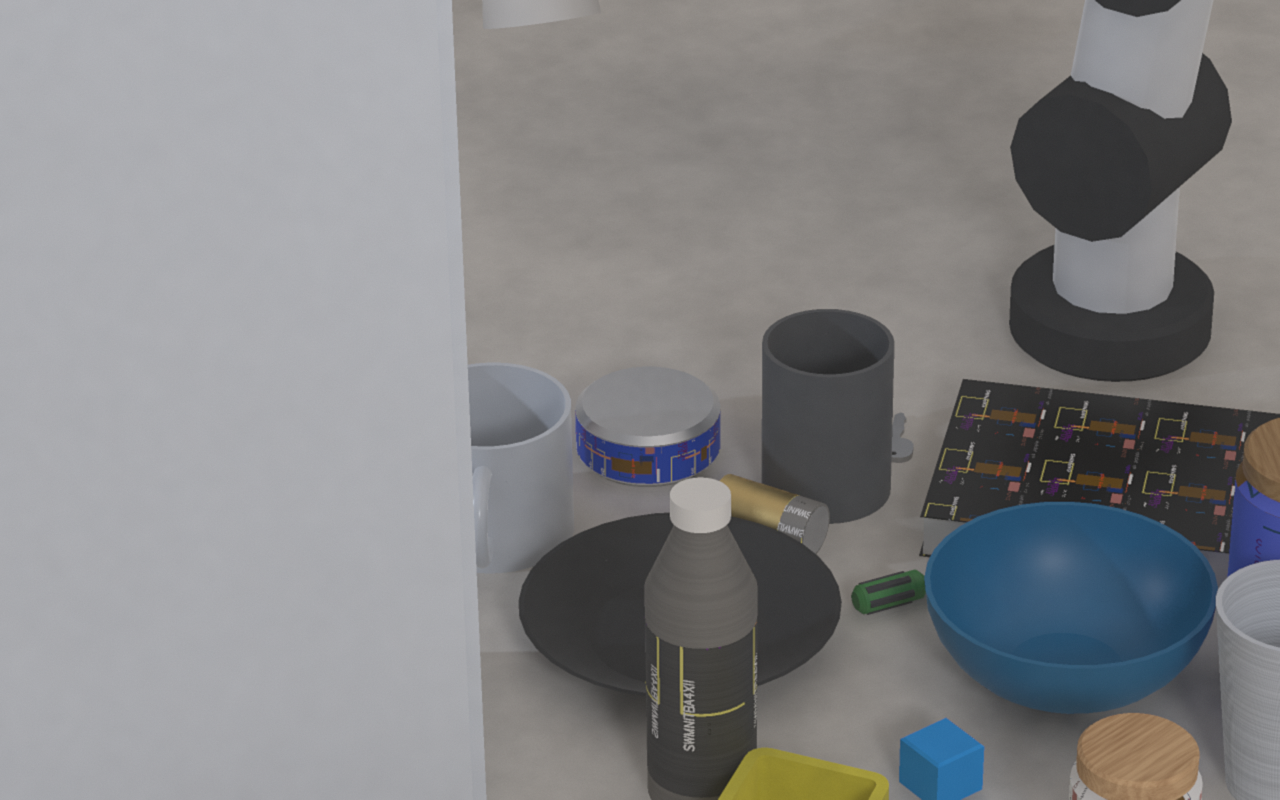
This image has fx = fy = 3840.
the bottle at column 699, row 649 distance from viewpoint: 1.91 metres
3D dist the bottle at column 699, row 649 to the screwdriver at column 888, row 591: 0.23 metres
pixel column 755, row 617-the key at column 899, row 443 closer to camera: pixel column 755, row 617
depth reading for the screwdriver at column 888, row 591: 2.11 metres
